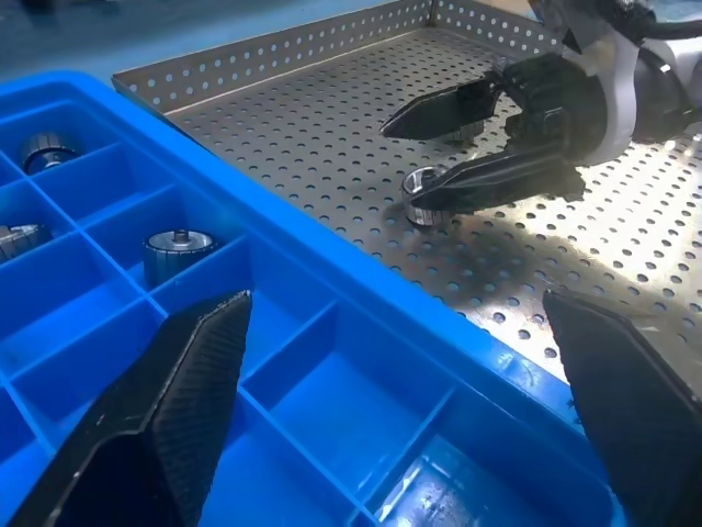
### How far into the scene is the roller near [426, 215], counting from the camera, in inches? Digits only.
10.7

### Judging by depth only, is point [57, 181] nearer to the viewer than point [105, 394]? (yes/no)
No.

### Looking at this photo, what's the depth of point [404, 347], in inches? Digits only.
6.1

### distance from camera to point [328, 411], in inches? Digits only.
6.9

### What's the depth of point [211, 139] in this frame, in inches? Digits only.
13.5

### Find the distance between point [546, 232] and the camera. In inches, please. Digits only.
11.0

### Give the depth of point [339, 134] relative to the camera. In inches, please. Digits only.
14.0

### What is the direct line distance between point [339, 134] and the roller near [426, 215], in inches? Digits only.
5.1

